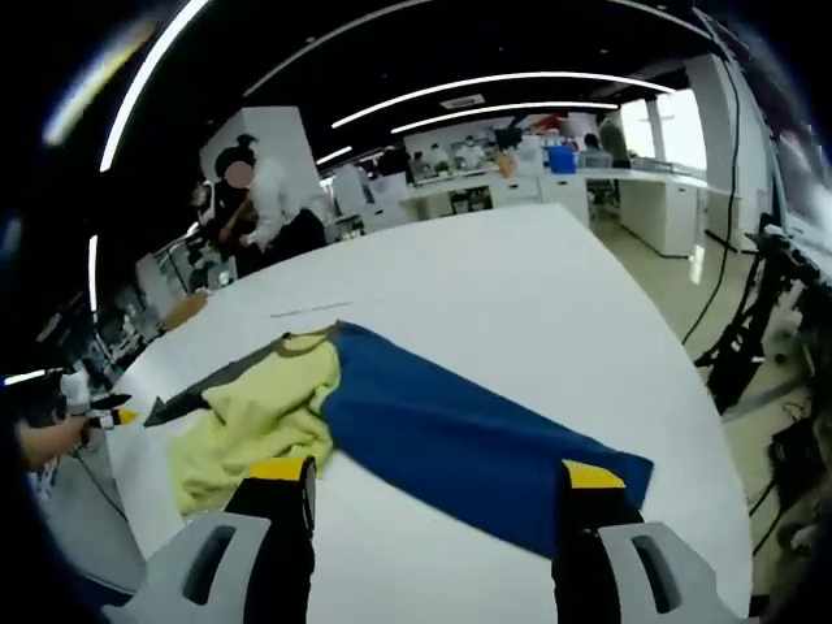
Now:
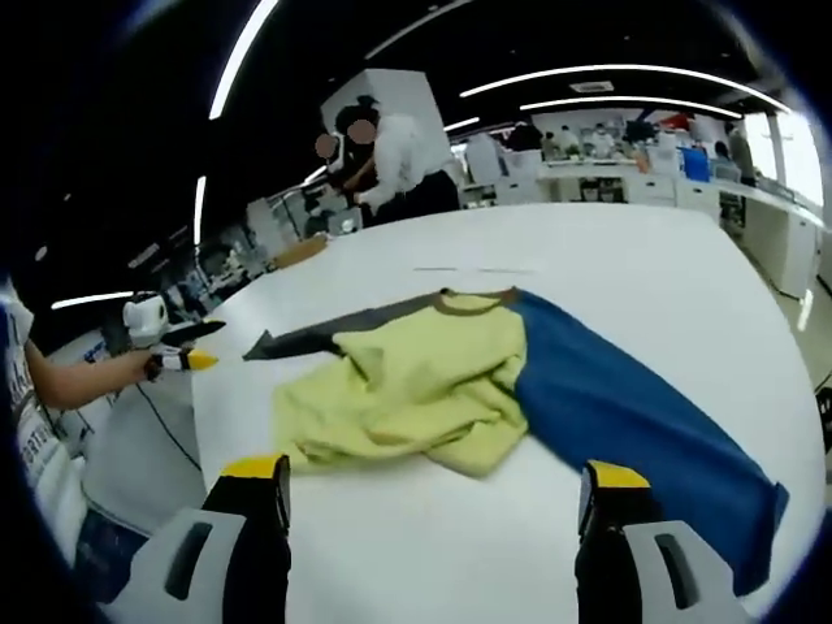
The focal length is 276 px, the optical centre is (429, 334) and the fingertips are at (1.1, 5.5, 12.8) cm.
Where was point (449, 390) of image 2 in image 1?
[276, 422]
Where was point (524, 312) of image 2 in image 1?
[341, 343]
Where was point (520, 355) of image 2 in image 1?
[330, 383]
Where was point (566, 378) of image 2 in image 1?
[363, 396]
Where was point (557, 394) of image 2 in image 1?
[349, 411]
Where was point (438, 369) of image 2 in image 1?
[262, 407]
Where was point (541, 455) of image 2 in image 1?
[348, 465]
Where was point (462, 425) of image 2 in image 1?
[283, 449]
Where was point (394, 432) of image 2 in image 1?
[240, 463]
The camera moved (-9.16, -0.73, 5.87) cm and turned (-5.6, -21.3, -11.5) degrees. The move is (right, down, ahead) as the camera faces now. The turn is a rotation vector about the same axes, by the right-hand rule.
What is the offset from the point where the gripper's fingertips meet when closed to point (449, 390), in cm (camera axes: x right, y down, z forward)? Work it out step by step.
In image 1: (276, 422)
Lens distortion: too large to triangulate
Estimated depth ≈ 24.6 cm
Right of the camera = (x − centre x) × depth ÷ focal length = (449 − 429) × 24.6 ÷ 276 = 1.8 cm
Down from the camera = (y − centre y) × depth ÷ focal length = (390 − 334) × 24.6 ÷ 276 = 5.0 cm
Offset = (right, down, depth) − fingertips = (1.8, 5.0, 24.6) − (1.1, 5.5, 12.8) = (0.7, -0.5, 11.8) cm
Would closing now pinch that exact spot? no
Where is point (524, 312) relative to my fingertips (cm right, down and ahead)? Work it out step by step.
In image 1: (341, 343)
Lens distortion: too large to triangulate
Estimated depth ≈ 33.0 cm
Right of the camera ≈ 11.9 cm
Down from the camera ≈ -2.7 cm
Offset = (right, down, depth) − fingertips = (11.9, -2.7, 33.0) − (1.1, 5.5, 12.8) = (10.8, -8.2, 20.2) cm
Would closing now pinch that exact spot? no
